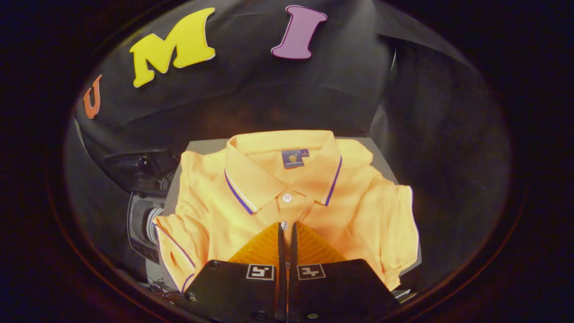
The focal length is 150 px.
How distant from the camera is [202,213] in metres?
0.158

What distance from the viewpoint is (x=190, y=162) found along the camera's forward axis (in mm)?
212

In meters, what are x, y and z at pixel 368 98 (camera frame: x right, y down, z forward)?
(0.345, -0.313, 0.531)

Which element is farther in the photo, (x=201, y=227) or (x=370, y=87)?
(x=370, y=87)

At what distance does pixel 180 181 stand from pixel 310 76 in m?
0.570

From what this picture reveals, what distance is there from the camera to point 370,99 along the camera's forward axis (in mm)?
533

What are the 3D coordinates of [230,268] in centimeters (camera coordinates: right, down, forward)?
(-3.1, 6.6, 5.9)

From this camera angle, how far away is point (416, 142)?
1.301 feet

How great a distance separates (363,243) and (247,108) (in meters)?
0.610

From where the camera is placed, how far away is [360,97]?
537 millimetres

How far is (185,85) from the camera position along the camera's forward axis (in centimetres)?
39.3

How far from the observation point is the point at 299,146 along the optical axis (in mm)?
243

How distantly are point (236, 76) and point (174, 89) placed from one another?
0.245 m

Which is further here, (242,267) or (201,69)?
(201,69)

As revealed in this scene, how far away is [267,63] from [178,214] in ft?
1.800

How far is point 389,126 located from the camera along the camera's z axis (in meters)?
0.513

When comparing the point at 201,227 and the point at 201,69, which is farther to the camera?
the point at 201,69

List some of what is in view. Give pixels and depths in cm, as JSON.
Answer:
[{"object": "grey board", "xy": [206, 146], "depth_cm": 27.6}, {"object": "orange polo shirt", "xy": [285, 195], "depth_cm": 18.0}]
